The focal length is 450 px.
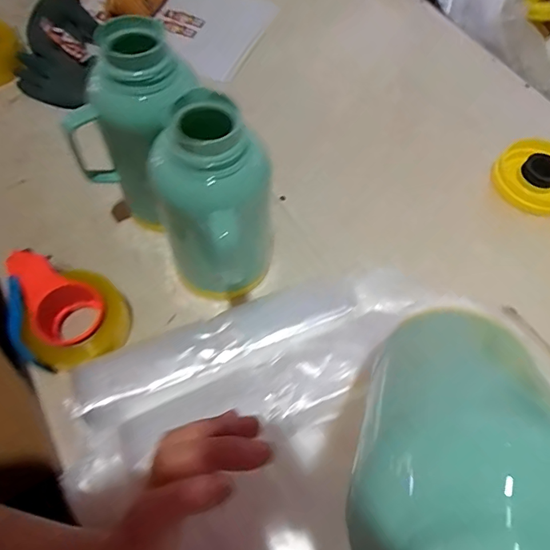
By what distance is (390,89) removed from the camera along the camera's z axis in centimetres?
85.3

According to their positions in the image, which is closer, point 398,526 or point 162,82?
point 398,526

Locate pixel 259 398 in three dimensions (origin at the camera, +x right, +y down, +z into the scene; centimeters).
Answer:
(-1.6, 13.0, 48.1)

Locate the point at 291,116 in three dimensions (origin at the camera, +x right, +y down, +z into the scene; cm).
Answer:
(3.1, -29.3, 82.4)

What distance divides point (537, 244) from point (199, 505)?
2.142 ft

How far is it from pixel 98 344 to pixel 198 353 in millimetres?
124

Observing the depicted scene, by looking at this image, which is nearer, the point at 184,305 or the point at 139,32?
the point at 139,32

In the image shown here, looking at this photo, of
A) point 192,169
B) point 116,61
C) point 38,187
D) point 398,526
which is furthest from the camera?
point 38,187

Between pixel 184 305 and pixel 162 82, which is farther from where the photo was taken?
pixel 184 305

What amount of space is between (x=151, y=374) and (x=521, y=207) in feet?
1.991

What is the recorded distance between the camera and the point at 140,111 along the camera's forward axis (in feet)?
1.665

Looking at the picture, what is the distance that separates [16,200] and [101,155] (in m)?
0.261

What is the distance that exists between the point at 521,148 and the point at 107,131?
62.7cm

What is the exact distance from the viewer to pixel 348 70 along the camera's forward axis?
85.7cm

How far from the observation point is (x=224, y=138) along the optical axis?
402 millimetres

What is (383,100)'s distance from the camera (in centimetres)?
83.6

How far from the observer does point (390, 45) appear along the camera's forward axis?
2.961ft

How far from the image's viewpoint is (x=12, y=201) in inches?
28.50

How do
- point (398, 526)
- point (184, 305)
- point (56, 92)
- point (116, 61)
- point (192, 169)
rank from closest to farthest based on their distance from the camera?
point (398, 526) < point (192, 169) < point (116, 61) < point (184, 305) < point (56, 92)

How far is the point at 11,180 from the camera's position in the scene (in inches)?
27.62

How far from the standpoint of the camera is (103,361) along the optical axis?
0.522 meters

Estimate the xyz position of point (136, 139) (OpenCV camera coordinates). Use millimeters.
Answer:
(-168, -166, 548)

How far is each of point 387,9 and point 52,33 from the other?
67.7 cm
